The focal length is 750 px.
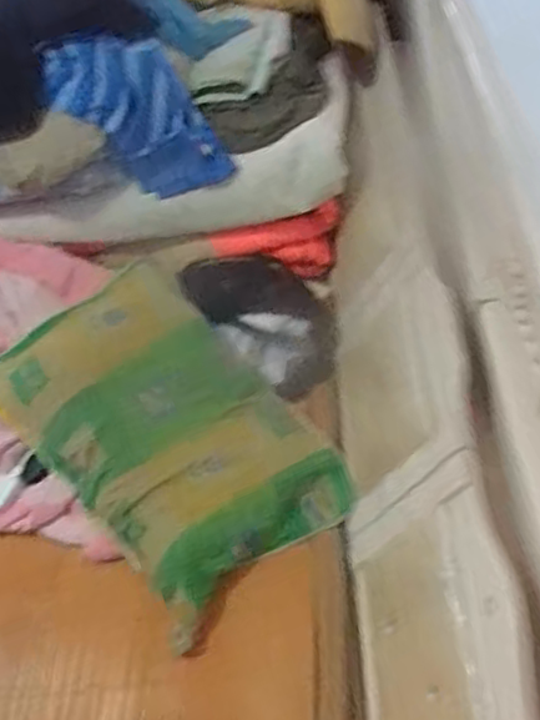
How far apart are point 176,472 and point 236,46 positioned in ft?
2.674

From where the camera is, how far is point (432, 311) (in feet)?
3.913

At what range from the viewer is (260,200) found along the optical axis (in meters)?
1.479

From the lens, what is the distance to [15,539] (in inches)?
53.28

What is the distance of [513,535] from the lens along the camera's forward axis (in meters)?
0.921

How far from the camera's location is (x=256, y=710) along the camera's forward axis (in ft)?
4.036

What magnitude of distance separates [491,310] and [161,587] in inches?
27.11

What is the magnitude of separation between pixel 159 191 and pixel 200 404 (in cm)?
42.4

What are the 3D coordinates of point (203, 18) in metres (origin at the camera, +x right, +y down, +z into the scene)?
(-0.139, -0.718, 1.545)

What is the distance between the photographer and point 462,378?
1.072 m

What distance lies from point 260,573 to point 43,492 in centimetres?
39.1

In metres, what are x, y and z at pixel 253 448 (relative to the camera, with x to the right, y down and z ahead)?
(-0.023, 0.147, 1.325)

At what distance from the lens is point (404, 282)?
1.317 meters

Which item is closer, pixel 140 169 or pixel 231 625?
pixel 231 625

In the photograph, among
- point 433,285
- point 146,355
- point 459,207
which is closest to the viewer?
point 433,285

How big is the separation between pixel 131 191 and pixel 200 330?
1.028 ft

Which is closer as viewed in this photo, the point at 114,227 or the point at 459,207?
the point at 114,227

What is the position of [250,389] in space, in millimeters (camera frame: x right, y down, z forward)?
(-31, 49, 1369)

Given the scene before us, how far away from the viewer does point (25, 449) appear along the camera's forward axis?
4.520 ft

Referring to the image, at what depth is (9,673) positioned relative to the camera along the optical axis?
128.1cm

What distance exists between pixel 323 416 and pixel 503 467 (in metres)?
0.510

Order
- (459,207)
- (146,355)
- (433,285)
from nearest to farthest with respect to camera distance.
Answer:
(433,285) → (146,355) → (459,207)

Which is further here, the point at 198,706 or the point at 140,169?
the point at 140,169
